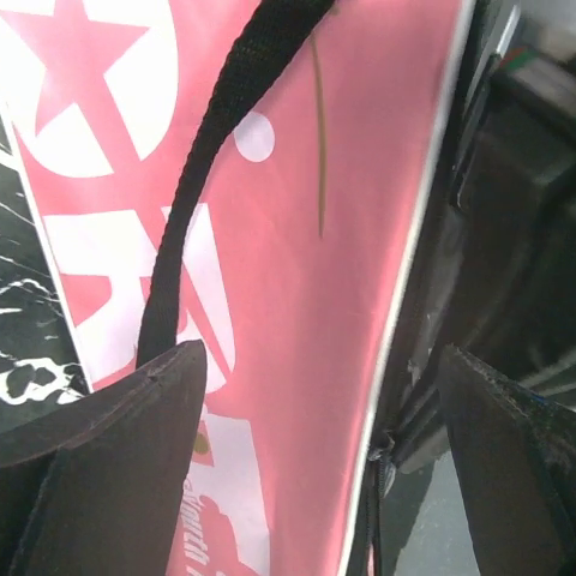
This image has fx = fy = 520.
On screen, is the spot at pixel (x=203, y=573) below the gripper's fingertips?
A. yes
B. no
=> A
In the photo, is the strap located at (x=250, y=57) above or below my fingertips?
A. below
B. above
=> B
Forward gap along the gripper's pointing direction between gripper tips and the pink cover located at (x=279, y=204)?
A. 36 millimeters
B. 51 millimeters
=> B
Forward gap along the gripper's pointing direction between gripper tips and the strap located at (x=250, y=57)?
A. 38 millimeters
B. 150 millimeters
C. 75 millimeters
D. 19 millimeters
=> C
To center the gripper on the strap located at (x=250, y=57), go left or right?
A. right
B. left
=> B
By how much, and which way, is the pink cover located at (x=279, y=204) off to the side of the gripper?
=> 14 millimeters to the left
